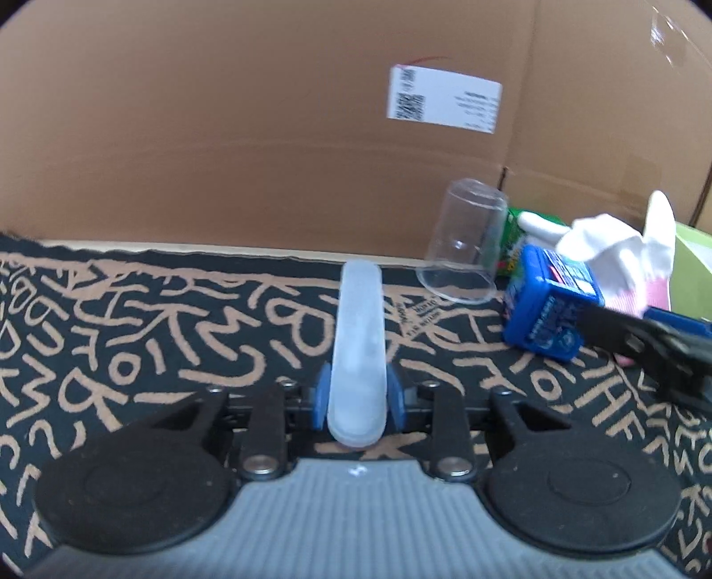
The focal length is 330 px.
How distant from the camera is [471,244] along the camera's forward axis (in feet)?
0.75

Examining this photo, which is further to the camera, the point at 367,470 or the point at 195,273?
the point at 195,273

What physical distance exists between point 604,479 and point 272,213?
258 millimetres

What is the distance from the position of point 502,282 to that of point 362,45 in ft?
0.71

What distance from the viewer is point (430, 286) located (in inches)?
9.77

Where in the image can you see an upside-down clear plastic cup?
[465, 250]

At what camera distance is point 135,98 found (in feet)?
0.59

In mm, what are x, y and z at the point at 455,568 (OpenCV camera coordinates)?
(15, 42, 36)

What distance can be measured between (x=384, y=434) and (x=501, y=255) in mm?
188

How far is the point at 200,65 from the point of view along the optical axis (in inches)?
6.84

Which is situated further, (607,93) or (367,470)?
(607,93)

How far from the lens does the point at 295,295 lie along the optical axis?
22.4 centimetres

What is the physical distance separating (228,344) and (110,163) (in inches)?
7.69

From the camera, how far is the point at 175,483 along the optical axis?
0.05 m

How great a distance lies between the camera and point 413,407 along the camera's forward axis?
10.1 cm

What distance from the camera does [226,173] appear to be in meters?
0.23

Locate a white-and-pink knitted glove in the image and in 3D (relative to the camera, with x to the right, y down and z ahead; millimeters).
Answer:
(623, 258), at (200, -24, 188)

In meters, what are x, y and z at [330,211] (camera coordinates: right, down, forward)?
(-0.021, -0.062, 0.253)

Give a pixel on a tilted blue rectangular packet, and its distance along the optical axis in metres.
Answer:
(550, 307), 0.178 metres

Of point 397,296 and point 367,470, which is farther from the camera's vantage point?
point 397,296

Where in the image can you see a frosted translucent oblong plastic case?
(358, 352)
